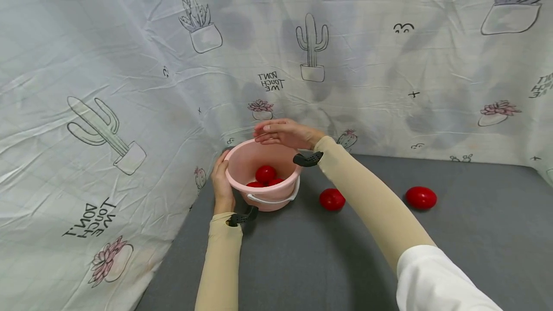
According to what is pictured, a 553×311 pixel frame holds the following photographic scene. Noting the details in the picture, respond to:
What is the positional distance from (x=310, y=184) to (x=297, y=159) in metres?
0.196

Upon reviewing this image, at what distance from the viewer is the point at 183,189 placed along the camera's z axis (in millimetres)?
540

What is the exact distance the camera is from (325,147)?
0.421 m

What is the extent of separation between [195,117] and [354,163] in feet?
1.402

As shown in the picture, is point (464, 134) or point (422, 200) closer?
point (422, 200)

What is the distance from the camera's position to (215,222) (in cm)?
42.0

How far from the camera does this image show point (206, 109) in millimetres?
602

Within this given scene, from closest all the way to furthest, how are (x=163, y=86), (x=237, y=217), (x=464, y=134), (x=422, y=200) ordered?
(x=163, y=86), (x=237, y=217), (x=422, y=200), (x=464, y=134)

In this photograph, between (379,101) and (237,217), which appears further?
(379,101)

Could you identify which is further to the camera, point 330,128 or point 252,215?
point 330,128

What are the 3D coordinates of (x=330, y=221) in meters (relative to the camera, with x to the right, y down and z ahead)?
(0.132, 0.190, 0.518)

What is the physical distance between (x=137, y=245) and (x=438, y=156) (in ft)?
2.849

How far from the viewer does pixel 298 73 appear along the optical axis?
0.522 metres

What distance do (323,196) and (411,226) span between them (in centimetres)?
25.1

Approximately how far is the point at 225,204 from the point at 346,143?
1.467ft

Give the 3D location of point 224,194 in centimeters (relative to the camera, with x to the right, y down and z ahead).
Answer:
(-12.0, 9.5, 44.1)

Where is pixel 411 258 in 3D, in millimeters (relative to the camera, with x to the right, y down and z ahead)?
(167, 145, 256)

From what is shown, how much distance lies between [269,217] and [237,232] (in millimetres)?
133

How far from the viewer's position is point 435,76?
46.0 centimetres

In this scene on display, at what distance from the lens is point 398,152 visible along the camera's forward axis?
67.7cm

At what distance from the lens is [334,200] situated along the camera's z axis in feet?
1.736

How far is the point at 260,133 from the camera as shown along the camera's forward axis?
0.490m

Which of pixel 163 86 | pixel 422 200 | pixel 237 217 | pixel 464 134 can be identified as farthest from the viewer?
pixel 464 134
